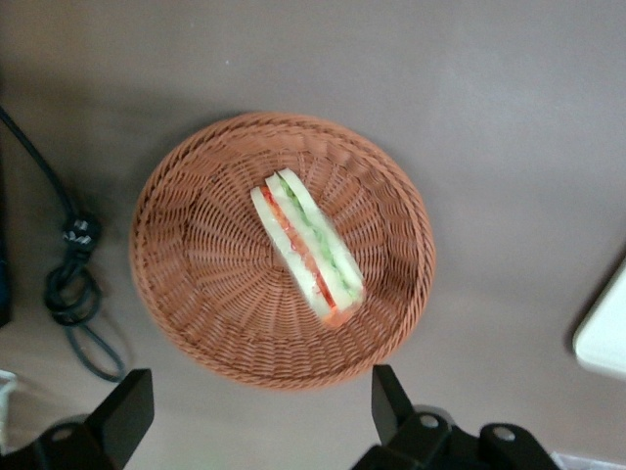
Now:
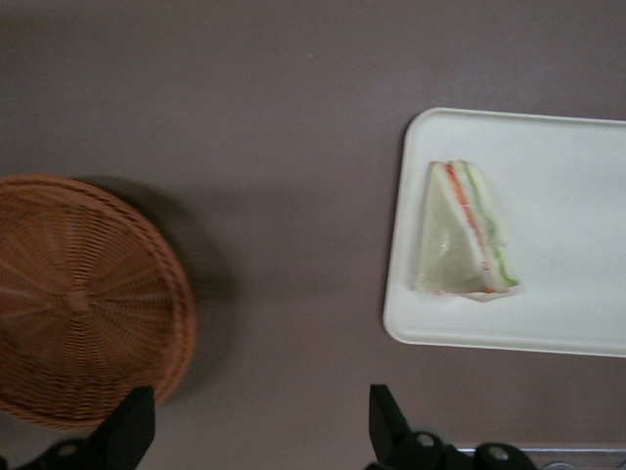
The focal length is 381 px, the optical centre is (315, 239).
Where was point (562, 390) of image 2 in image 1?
out of view
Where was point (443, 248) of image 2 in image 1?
out of view
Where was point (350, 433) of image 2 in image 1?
hidden
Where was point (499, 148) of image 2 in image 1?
out of view
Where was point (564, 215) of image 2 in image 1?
out of view
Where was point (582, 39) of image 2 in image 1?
out of view
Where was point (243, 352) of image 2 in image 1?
[423, 337]
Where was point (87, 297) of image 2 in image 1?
hidden
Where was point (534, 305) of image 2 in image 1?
out of view
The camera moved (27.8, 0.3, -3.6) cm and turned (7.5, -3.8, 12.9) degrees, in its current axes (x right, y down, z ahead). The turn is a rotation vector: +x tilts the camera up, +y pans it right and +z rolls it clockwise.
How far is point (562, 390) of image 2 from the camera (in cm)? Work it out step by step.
In image 1: out of view, so can't triangulate
Depth by eye ≈ 47.2 cm
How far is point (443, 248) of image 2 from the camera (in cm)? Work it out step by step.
In image 1: out of view, so can't triangulate
Depth by eye ≈ 41.9 cm
